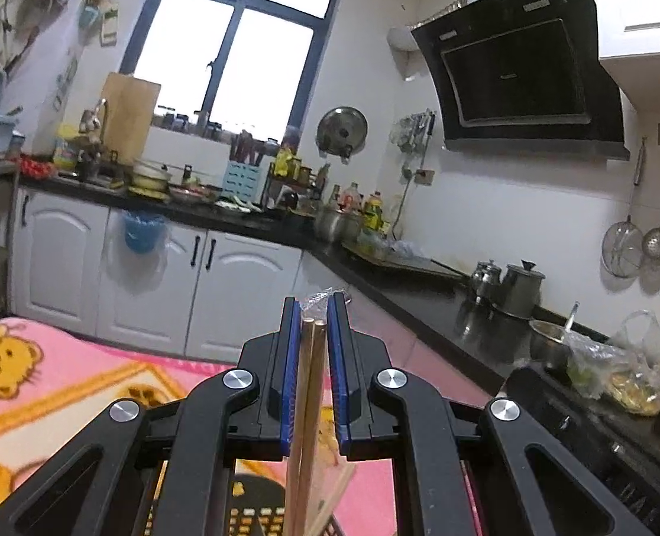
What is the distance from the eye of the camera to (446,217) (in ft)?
5.18

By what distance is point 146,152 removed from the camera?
164.6 centimetres

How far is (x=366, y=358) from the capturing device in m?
0.10

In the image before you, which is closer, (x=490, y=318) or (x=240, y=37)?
(x=490, y=318)

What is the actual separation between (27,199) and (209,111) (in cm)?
110.4

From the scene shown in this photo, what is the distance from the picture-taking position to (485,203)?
4.493 ft

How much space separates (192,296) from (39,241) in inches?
27.33

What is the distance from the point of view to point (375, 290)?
0.97 meters

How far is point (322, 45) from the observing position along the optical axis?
1.89 metres

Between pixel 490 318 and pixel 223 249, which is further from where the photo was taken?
pixel 223 249

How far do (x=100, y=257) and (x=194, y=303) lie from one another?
436mm

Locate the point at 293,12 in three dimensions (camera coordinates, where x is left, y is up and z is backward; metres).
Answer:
(0.207, 1.540, -1.812)

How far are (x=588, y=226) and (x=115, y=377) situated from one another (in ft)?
4.19

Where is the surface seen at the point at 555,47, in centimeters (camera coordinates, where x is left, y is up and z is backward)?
(-70.9, 64.0, -80.5)

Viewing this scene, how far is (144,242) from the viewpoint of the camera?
1.22m

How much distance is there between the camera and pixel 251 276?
1482 mm

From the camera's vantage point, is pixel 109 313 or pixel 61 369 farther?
pixel 109 313
